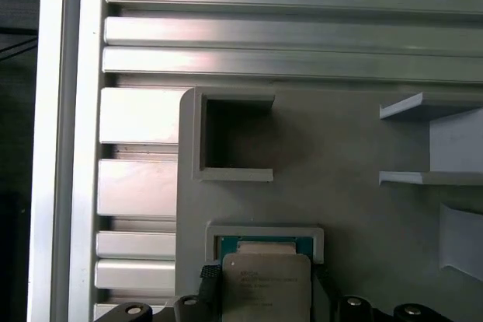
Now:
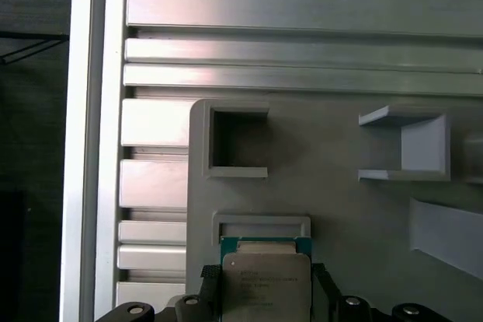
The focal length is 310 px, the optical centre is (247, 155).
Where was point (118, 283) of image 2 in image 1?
[96, 305]
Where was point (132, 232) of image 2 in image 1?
[112, 244]
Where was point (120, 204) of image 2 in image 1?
[98, 212]
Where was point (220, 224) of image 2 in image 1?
[216, 236]
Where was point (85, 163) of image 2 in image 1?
[57, 163]
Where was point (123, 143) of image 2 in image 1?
[102, 140]
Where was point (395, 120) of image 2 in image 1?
[427, 111]
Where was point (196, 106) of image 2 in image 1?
[187, 96]
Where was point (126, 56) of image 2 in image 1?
[106, 38]
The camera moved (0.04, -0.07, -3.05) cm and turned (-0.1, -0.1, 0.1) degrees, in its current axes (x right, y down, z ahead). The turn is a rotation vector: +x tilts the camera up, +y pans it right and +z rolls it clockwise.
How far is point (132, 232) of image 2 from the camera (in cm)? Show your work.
Match in image 1: (112, 244)
Lens distortion: small
Corrected for the turn = (112, 244) rotated by (0.1, 0.1, -0.1) degrees = (113, 244)
Parallax in x = 113 - 132 = -19 px
Pixels from centre = 113 - 247 = -134 px
Depth = (focal length × move right - pixels from centre × move ahead) / parallax = (310 × 0.04 - (-134) × (-3.05)) / (-19) = (12.4 - 408.7) / (-19) = -396.3 / (-19) = 20.9 cm
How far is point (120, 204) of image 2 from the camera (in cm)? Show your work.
Match in image 1: (98, 212)
Lens distortion: small
Corrected for the turn = (98, 212) rotated by (0.1, 0.1, -0.1) degrees = (99, 212)
Parallax in x = 99 - 120 = -21 px
Pixels from centre = 99 - 247 = -148 px
Depth = (focal length × move right - pixels from centre × move ahead) / parallax = (310 × 0.04 - (-148) × (-3.05)) / (-21) = (12.4 - 451.4) / (-21) = -439 / (-21) = 20.9 cm
